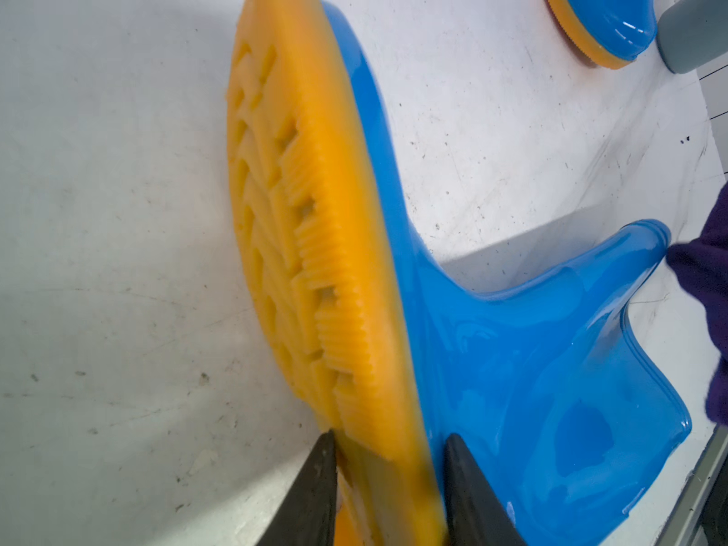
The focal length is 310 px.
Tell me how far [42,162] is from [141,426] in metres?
0.09

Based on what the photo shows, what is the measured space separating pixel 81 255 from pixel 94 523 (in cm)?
7.9

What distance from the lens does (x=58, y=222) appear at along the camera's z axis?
10.3cm

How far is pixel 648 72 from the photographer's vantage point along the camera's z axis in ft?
1.06

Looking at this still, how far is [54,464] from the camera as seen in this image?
3.81 inches

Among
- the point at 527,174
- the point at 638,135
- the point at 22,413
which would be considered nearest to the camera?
the point at 22,413

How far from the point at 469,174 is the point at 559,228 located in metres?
0.09

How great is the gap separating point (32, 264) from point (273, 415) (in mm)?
90

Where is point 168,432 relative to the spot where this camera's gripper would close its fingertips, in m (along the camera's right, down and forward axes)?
(-0.072, 0.001, 0.015)

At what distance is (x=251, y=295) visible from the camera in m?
0.12

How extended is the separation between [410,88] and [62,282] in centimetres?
17.3

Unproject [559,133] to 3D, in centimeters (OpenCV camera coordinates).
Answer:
(15.4, -10.3, 23.4)

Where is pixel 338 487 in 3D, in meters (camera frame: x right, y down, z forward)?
(-0.007, 0.061, 0.092)

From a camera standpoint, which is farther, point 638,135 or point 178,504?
point 638,135

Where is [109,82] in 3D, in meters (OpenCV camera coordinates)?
(-0.090, -0.063, 0.112)

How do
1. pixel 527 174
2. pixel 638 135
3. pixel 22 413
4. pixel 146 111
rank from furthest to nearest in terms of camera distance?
pixel 638 135, pixel 527 174, pixel 146 111, pixel 22 413

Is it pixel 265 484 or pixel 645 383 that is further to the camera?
pixel 645 383

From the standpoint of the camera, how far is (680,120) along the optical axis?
0.35 m

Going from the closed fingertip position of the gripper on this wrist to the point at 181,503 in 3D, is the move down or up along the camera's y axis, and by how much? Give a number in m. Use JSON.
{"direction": "down", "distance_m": 0.024}

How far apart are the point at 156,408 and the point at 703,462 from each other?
1.476 feet

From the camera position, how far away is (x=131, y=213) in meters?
0.11

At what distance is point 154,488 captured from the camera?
0.349 feet

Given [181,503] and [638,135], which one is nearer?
[181,503]

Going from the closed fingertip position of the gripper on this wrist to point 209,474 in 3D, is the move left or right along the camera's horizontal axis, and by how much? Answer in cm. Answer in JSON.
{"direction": "left", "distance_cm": 6.0}

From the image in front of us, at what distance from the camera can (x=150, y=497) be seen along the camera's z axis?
4.16 inches

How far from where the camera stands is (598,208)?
0.810ft

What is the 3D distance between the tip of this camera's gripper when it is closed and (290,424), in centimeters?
4.7
